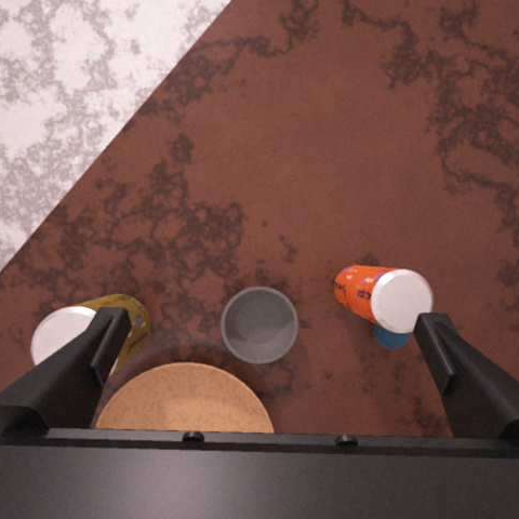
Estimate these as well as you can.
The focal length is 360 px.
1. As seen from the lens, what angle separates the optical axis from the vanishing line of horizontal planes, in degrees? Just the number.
88
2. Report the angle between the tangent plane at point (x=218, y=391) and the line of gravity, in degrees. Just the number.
90
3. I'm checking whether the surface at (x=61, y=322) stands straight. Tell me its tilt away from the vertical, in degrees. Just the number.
90
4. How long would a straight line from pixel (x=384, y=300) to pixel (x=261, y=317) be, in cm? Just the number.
16.4
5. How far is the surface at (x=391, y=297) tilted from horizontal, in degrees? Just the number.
0
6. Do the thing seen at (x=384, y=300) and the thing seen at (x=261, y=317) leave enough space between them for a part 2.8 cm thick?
Yes
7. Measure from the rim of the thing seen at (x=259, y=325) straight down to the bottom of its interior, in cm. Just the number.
2.3
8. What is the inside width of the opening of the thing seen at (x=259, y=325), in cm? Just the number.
7.8
